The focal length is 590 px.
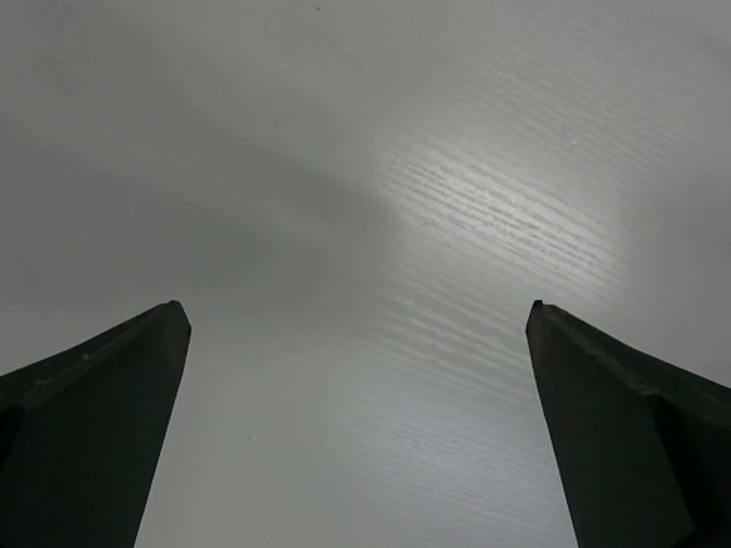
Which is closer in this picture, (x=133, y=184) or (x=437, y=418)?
(x=133, y=184)

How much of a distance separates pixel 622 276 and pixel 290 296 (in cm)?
14.7

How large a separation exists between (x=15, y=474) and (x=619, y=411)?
89 millimetres

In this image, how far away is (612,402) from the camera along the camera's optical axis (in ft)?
0.310

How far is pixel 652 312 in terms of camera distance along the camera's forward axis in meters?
0.264

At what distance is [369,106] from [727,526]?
0.194 metres

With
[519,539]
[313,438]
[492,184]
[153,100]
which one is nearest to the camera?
[153,100]

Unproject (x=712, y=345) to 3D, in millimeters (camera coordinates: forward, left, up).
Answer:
(271, -163, -34)

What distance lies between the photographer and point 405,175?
23.7 cm

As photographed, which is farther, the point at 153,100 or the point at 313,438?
the point at 313,438

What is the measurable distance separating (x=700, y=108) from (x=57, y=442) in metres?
0.262

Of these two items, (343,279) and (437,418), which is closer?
(343,279)

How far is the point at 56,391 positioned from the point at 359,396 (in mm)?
177

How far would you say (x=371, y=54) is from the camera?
0.737ft

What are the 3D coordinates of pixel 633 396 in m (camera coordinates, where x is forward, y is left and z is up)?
(0.086, -0.040, -0.018)

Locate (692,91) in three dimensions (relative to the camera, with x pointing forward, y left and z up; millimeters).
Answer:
(241, -140, 78)

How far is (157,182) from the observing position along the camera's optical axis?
0.228 metres

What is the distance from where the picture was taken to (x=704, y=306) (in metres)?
0.266

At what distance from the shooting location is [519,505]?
28.2 centimetres

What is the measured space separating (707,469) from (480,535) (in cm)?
24.0

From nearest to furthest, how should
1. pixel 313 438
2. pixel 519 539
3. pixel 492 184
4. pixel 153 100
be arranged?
pixel 153 100 → pixel 492 184 → pixel 313 438 → pixel 519 539

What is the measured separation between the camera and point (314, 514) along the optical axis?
272mm

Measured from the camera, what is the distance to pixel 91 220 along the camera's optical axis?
0.753 ft
